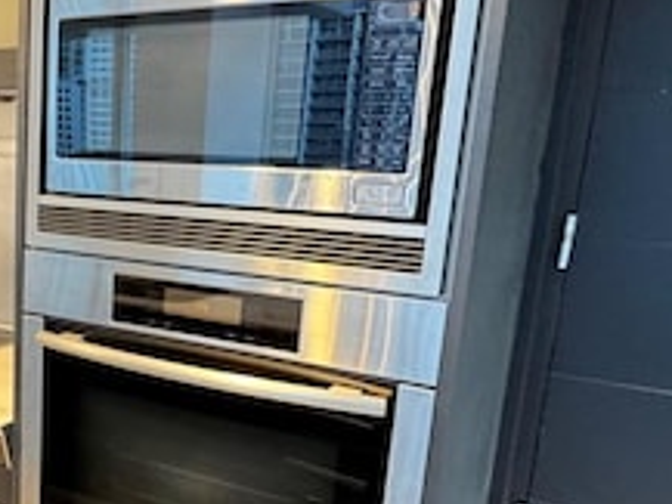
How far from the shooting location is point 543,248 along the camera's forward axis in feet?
5.88

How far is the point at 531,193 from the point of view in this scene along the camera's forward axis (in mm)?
1717

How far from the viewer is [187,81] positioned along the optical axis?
1.33m

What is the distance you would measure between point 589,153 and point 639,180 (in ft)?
0.31

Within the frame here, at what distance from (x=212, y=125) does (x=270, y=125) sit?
0.10 m

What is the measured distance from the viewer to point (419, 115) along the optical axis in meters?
1.21

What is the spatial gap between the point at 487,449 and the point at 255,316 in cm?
67

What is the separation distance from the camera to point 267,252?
1279mm

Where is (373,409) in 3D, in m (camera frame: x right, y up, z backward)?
(0.04, -0.23, -1.24)

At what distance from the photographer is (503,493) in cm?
186

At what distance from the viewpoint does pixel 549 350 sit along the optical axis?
5.95ft

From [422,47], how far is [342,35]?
0.11 m

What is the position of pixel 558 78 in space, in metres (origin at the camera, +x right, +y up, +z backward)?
(0.37, 0.31, -1.76)

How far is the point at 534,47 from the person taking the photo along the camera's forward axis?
1484mm

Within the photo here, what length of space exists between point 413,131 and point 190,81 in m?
0.36

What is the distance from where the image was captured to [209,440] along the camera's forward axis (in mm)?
1369

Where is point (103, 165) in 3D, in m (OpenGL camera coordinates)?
(-0.39, 0.15, -1.37)

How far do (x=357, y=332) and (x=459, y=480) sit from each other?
36 cm
